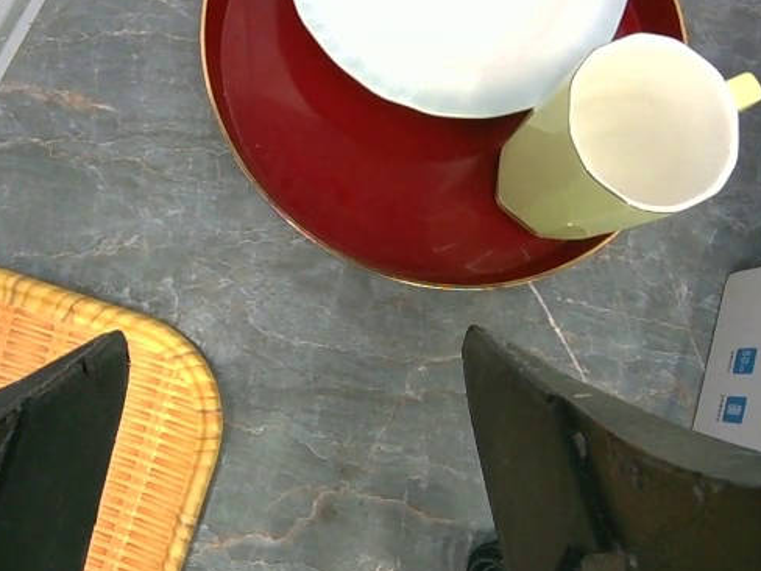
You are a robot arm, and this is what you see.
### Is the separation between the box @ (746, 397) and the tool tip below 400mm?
yep

